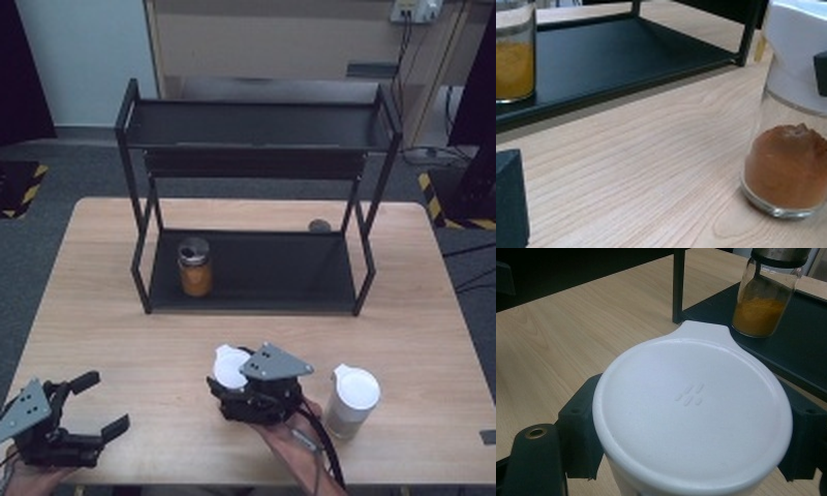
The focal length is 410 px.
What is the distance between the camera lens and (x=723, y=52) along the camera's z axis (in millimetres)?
553

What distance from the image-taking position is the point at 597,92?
37.4cm

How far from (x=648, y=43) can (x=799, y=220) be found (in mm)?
339

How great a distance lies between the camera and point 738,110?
42.7 cm

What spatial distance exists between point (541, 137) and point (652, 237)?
13.4cm

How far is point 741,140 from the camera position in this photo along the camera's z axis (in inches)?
14.54

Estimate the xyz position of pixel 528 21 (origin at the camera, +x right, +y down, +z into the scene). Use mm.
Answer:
(-107, -83, 332)

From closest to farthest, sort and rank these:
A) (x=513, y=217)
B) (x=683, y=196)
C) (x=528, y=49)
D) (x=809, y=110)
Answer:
1. (x=513, y=217)
2. (x=809, y=110)
3. (x=683, y=196)
4. (x=528, y=49)

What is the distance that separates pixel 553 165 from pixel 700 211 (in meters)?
0.110

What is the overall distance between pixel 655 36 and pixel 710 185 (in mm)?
333

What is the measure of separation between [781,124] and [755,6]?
29.5 centimetres

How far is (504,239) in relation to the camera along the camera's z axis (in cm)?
8.9

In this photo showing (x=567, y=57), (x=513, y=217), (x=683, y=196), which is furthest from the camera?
(x=567, y=57)

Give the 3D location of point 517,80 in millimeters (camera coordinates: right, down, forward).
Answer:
(-120, -36, 341)

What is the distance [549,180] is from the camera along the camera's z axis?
27.4 cm

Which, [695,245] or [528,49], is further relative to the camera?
[528,49]

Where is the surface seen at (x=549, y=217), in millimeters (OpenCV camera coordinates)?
(-67, 56, 242)

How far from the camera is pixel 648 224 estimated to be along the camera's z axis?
0.819ft

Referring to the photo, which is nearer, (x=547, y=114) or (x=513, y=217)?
(x=513, y=217)

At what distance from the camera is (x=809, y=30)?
0.706 feet

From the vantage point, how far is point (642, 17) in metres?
0.656

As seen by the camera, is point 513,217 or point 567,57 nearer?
point 513,217

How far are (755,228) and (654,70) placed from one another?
0.247 m
